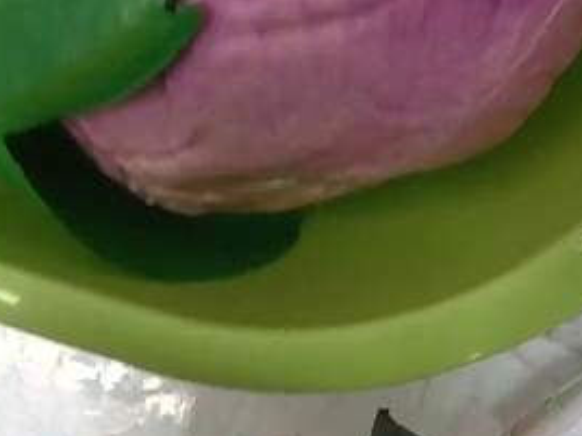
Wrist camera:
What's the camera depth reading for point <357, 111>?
95 mm
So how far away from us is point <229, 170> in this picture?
103 mm
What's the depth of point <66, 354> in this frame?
196 mm
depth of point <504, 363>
182 mm
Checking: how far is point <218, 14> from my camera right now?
86 mm
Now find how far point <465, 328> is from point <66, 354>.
120 mm
